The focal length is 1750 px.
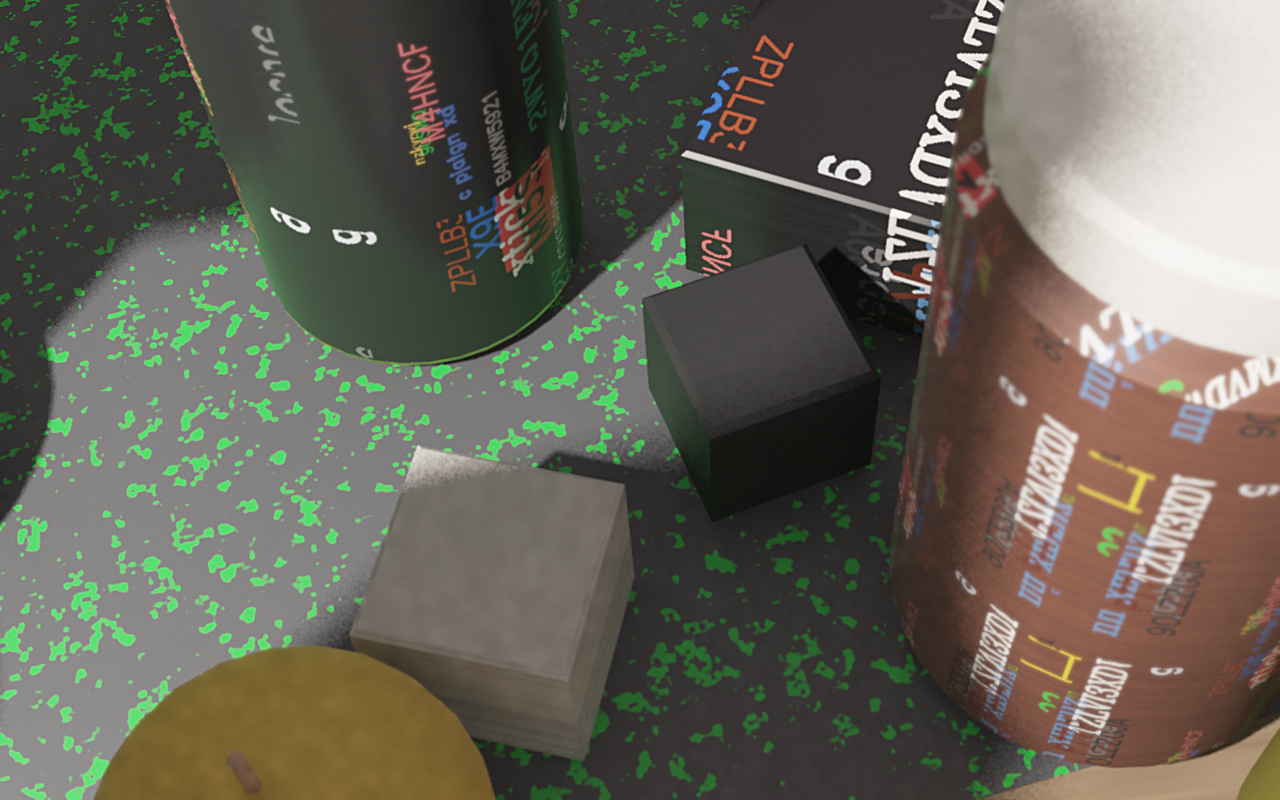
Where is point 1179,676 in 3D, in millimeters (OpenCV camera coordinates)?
(80, 41, 261)

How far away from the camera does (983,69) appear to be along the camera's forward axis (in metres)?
0.229

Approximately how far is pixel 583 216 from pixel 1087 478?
0.168m

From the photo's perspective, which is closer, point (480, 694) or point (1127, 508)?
point (1127, 508)

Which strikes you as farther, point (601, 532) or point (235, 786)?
point (601, 532)

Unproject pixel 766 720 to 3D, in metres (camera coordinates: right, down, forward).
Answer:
(0.022, 0.056, 0.306)

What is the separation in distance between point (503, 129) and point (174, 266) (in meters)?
0.100

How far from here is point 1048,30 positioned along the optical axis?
0.675ft

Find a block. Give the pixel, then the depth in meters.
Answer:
[502,596], 0.281 meters

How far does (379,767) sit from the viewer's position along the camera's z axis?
24.8 centimetres

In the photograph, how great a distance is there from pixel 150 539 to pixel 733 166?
0.131 m

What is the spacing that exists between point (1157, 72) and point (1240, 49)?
0.034 ft

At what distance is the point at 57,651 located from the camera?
320mm

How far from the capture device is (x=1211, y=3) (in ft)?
0.678

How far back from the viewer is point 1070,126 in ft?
0.648

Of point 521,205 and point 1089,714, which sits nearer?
point 1089,714

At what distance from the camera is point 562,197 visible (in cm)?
33.6

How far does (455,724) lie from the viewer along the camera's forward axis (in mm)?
268
